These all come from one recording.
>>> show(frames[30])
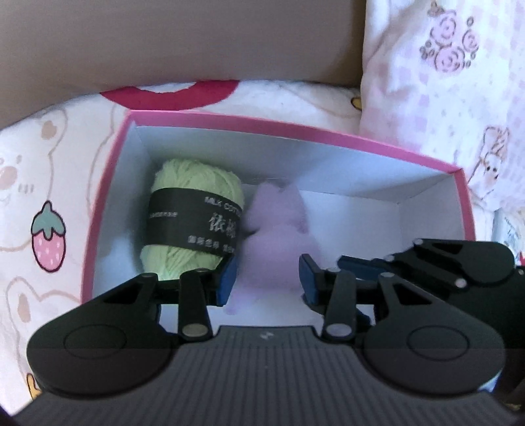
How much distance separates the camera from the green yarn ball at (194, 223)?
6.3 in.
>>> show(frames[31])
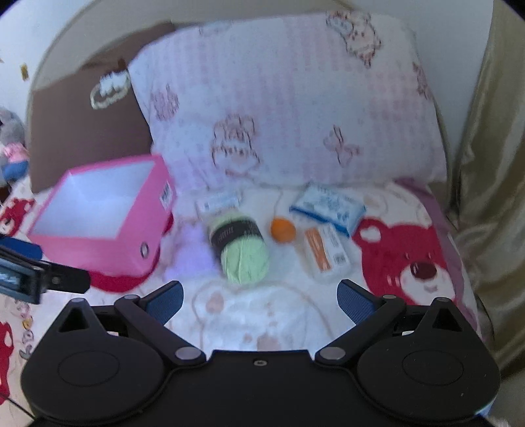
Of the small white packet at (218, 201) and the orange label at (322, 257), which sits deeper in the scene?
The small white packet.
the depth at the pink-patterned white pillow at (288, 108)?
16.9 in.
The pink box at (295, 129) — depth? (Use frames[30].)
6.2 in.
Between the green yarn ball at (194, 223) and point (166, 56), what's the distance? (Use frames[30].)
7.6 in.
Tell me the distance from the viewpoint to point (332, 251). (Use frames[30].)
9.6 in.
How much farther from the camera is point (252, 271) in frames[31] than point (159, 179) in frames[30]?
5.8 in.
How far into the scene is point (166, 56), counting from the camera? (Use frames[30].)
8.6 in.
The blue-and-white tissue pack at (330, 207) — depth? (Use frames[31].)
16.6 in.
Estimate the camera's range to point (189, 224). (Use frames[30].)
6.2 in.
